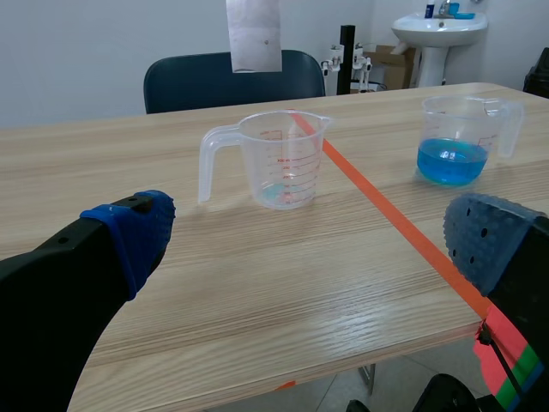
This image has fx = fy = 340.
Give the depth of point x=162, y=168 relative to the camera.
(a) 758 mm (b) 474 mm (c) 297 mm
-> b
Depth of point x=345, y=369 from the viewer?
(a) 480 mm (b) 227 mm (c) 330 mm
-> b
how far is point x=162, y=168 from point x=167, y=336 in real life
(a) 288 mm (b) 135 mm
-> a
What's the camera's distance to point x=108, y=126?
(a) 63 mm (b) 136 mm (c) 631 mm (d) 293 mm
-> c
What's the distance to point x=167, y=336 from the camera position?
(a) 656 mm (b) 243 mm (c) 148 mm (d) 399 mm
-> b
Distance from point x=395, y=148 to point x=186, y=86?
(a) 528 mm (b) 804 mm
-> a
